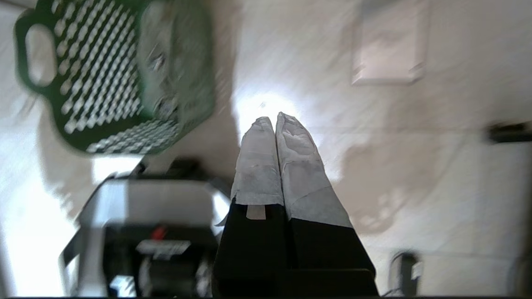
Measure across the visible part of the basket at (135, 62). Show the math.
Real size: about 43.0 cm
Opposite edges: (16, 62), (212, 62)
Size in pixels = 212 - 16 = 196 px
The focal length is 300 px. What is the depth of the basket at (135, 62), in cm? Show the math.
Distance = focal length * real size / size in pixels = 300 * 43.0 / 196 = 65.8 cm
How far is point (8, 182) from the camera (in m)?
1.057
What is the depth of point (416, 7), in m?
0.701
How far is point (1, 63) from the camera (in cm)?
97.1
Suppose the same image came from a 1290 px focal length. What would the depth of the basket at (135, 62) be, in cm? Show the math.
Distance = focal length * real size / size in pixels = 1290 * 43.0 / 196 = 283.0 cm
